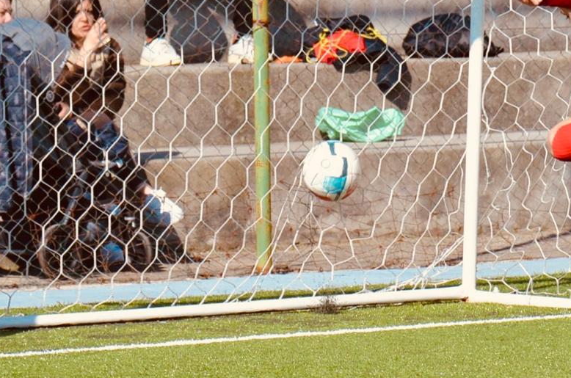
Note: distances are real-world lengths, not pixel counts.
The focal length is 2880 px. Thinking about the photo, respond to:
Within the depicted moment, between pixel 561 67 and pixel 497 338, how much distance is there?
756 cm

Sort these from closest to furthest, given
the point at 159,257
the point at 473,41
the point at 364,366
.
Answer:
1. the point at 364,366
2. the point at 473,41
3. the point at 159,257

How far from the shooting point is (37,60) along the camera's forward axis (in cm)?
1667

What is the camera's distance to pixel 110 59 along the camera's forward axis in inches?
682

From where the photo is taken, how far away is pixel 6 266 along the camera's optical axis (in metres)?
16.5

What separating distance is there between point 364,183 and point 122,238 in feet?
8.75

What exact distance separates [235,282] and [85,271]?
917 mm

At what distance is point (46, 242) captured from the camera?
16.3 metres

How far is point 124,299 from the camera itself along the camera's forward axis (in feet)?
50.0

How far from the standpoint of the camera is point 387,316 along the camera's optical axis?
1429 cm

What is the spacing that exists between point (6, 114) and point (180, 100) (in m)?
2.66

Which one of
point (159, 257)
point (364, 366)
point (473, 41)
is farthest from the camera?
point (159, 257)

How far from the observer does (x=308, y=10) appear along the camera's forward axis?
22.1 m

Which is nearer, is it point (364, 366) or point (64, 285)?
point (364, 366)

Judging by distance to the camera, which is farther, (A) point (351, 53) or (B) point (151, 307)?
(A) point (351, 53)

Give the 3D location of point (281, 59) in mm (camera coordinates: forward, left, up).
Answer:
(19571, 27, 877)

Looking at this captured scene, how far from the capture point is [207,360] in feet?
39.3

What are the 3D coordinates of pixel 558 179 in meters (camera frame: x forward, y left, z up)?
(19.25, -1.83, 0.06)

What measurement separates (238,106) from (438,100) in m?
1.71

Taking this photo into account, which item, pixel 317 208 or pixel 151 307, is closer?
pixel 151 307

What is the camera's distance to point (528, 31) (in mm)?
21078

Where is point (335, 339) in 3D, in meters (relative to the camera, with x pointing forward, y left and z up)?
(12.98, -0.22, -0.68)

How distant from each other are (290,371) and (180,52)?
25.8 feet
